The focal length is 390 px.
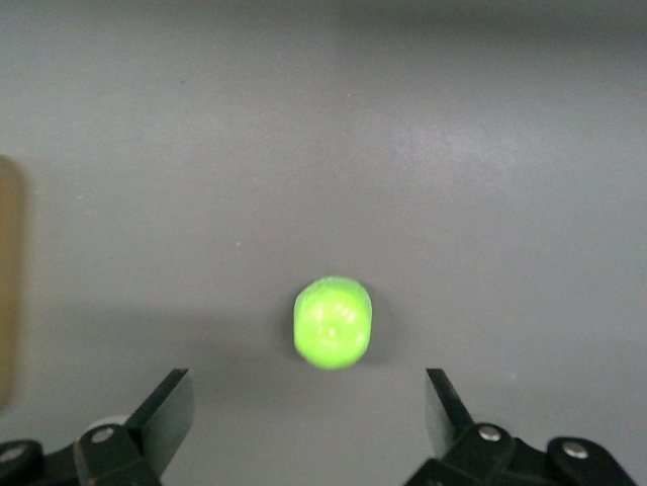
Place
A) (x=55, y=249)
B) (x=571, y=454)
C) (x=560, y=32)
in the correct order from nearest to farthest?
(x=571, y=454) → (x=560, y=32) → (x=55, y=249)

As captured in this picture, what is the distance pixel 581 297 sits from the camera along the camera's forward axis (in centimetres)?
36.8

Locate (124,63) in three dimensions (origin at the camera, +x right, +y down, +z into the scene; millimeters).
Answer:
(-194, -174, 373)

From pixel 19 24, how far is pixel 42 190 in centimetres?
15.9

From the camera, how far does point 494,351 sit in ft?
1.225

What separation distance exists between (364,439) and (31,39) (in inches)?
19.86

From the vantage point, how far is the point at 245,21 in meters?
0.367

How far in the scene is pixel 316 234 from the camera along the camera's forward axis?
37.4cm

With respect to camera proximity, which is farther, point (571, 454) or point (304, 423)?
point (304, 423)

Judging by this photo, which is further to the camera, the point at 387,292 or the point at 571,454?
the point at 387,292

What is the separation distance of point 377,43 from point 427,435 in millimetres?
379

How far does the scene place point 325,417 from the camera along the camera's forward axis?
38.2 cm

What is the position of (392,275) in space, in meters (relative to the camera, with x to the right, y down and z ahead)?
(0.063, 0.030, 0.373)

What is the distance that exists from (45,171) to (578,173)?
1.680ft

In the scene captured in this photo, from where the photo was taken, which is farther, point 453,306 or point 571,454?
point 453,306

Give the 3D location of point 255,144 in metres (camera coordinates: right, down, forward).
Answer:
(-0.067, -0.095, 0.372)

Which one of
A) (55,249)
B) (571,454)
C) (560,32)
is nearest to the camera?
(571,454)

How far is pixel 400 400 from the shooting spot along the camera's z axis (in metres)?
0.379

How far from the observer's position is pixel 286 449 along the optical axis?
15.15 inches

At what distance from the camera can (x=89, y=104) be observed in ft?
1.233

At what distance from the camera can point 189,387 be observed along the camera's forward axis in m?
0.148

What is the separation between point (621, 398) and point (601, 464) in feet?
1.211

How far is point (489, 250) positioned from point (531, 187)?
2.76 inches
